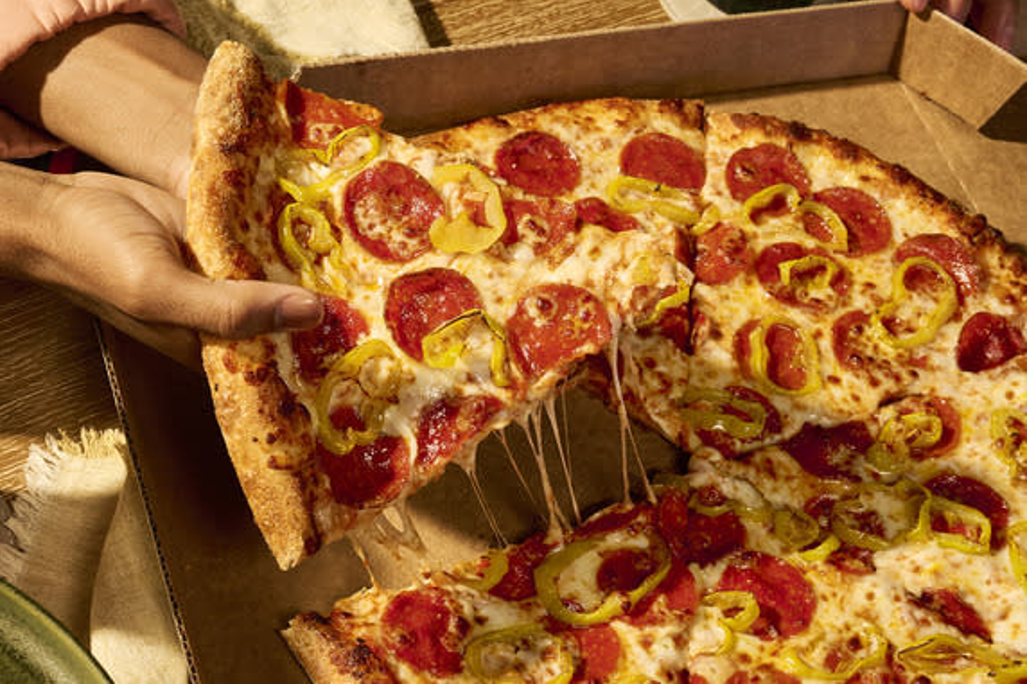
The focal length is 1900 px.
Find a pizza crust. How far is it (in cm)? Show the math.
Pixel: (248, 363)
Opposite edges: (216, 54), (284, 568)
Apparent size = sqrt((284 - 216)^2 + (568 - 54)^2) = 518 px
Physical size: about 18.6 cm
Distance from the camera = focal length * physical size / apparent size = 1900 * 18.6 / 518 = 68.2 cm
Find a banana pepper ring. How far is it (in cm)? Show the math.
Pixel: (609, 600)
Opposite edges: (535, 589), (667, 575)
Apparent size = sqrt((667 - 535)^2 + (589 - 575)^2) = 133 px
Physical size: about 4.9 cm
Distance from the camera = focal length * physical size / apparent size = 1900 * 4.9 / 133 = 70.0 cm
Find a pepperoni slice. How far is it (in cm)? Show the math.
Pixel: (555, 327)
Opposite edges: (509, 345), (604, 309)
Apparent size = sqrt((604 - 509)^2 + (345 - 309)^2) = 102 px
Physical size: about 3.9 cm
Distance from the camera = focal length * physical size / apparent size = 1900 * 3.9 / 102 = 72.6 cm
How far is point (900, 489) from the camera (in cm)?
73.9
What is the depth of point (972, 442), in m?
0.75
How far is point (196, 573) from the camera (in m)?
0.70
